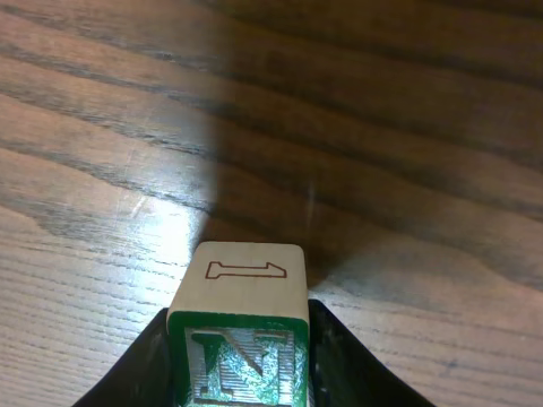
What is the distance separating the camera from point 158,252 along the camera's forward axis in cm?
10.4

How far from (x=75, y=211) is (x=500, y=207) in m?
0.113

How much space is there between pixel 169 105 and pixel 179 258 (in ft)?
0.142

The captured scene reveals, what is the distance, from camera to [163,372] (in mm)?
76

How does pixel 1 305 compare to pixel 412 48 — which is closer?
pixel 412 48

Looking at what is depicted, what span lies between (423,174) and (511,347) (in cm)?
6.0

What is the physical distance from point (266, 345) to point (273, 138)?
0.048 meters

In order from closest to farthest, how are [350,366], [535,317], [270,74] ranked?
[350,366]
[270,74]
[535,317]

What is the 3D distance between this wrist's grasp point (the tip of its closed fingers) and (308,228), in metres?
0.035

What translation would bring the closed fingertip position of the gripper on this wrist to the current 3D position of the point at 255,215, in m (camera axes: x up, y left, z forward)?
(0.031, -0.006, 0.005)

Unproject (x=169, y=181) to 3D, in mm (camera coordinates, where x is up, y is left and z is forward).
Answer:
(6, 28, 96)

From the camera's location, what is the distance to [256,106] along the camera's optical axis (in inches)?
3.49

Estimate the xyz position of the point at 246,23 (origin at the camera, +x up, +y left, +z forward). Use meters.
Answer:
(0.041, 0.006, 0.082)

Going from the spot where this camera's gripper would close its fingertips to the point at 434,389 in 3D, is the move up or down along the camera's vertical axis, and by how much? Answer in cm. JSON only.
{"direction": "down", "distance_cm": 2.3}

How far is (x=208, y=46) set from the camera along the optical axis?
8.4 centimetres

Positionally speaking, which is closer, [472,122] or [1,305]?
[472,122]

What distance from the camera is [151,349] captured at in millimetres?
71

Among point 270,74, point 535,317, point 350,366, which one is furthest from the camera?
point 535,317

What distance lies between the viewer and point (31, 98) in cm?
8.9

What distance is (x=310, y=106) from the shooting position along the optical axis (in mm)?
88

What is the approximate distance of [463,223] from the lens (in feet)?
0.321

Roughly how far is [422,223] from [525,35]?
0.046m

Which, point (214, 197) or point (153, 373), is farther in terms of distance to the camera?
point (214, 197)

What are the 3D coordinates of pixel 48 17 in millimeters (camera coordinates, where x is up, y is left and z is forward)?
(45, 54, 82)

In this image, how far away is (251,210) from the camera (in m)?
0.099

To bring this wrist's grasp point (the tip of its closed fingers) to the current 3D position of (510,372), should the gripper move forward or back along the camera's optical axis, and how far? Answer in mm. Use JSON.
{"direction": "forward", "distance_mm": 20}

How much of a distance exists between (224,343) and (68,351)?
0.076m
